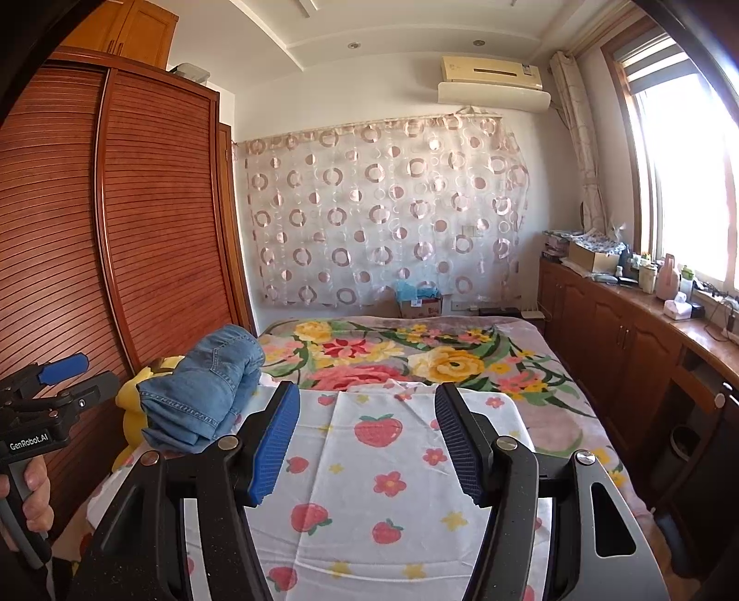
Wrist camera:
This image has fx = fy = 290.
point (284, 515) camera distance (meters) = 0.28
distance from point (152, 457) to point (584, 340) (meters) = 1.81
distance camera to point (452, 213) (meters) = 1.87
